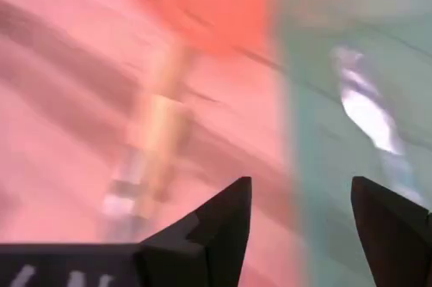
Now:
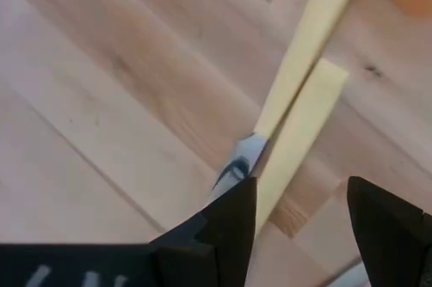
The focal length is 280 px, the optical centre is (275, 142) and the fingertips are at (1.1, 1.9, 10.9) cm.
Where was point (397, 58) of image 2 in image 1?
[218, 88]
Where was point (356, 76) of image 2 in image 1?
[200, 105]
